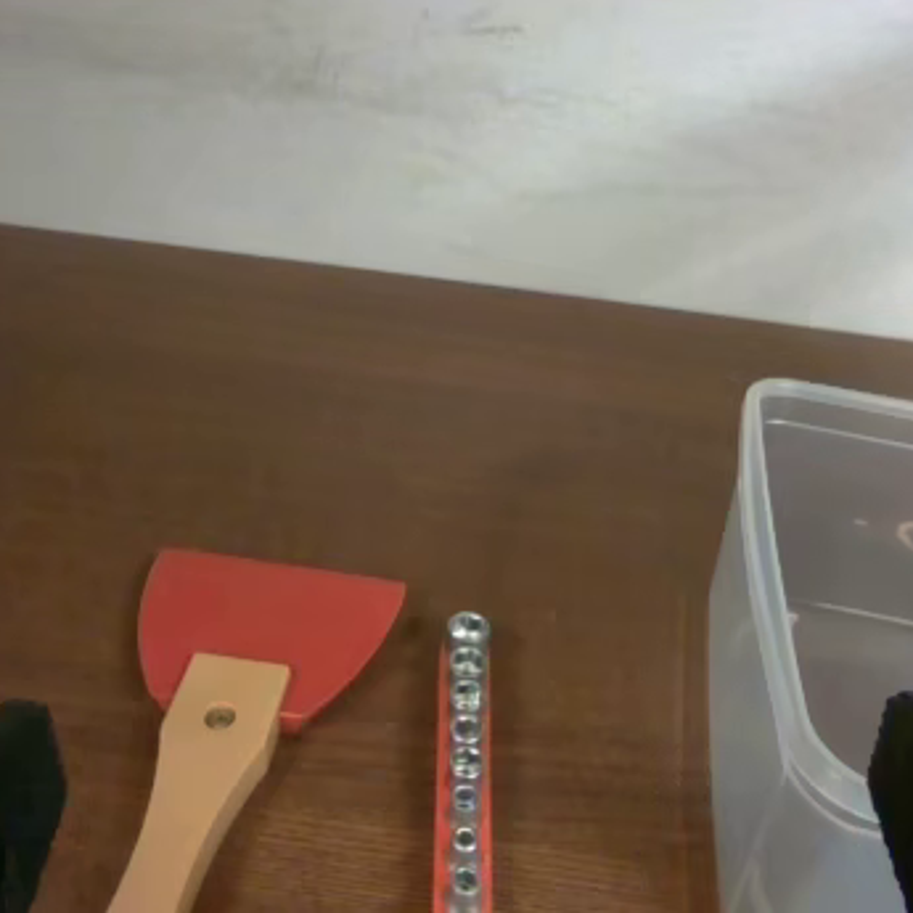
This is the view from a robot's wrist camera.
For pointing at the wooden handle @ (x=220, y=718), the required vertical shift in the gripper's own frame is down.
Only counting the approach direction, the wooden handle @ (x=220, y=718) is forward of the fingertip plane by 13.7cm.
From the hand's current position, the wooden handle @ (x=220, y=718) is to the left.
